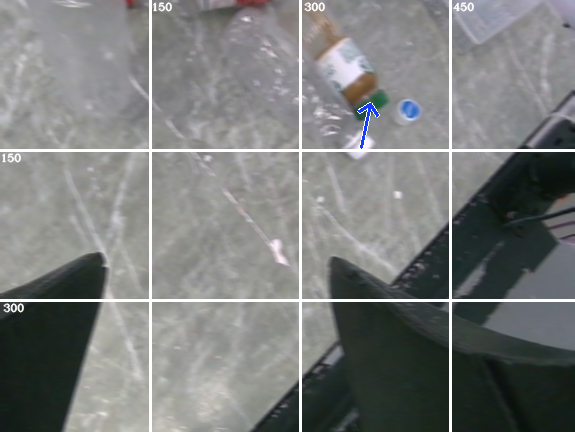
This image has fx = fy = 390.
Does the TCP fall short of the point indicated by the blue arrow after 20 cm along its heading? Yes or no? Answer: yes
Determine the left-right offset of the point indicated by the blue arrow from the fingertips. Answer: 16.8 cm to the right, approximately.
